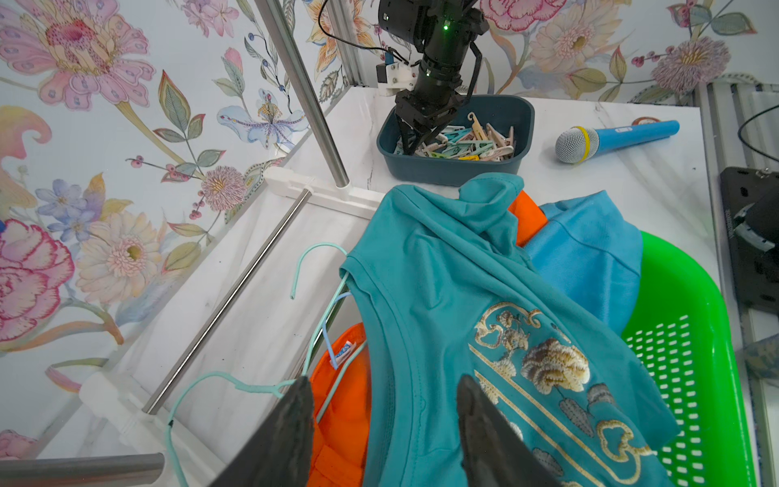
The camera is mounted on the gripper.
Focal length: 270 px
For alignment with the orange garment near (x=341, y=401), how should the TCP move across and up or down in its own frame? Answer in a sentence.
The alignment correction needed for the orange garment near (x=341, y=401) in the gripper's frame is 0.036 metres to the left and 0.121 metres down.
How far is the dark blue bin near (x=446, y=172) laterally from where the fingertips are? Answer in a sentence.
The side-to-side move that centers the gripper on the dark blue bin near (x=446, y=172) is 0.096 metres to the right.
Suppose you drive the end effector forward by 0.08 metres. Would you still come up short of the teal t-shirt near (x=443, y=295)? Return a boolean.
true
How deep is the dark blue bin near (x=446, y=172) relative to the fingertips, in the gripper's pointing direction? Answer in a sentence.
Counting only the direction the gripper points, the dark blue bin near (x=446, y=172) is ahead of the jaw tips by 0.367 metres.
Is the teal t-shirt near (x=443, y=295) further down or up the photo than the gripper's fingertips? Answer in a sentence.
The teal t-shirt near (x=443, y=295) is further up in the photo.
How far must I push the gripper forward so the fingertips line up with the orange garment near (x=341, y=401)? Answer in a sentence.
Along the tool axis, the orange garment near (x=341, y=401) sits beyond the tool tip by 0.078 metres.
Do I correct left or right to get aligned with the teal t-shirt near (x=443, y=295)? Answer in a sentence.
Relative to the end effector, the teal t-shirt near (x=443, y=295) falls on the right.
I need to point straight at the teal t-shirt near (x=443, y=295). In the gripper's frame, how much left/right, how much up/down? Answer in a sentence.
It's 0.050 metres to the right and 0.060 metres down in the gripper's frame.
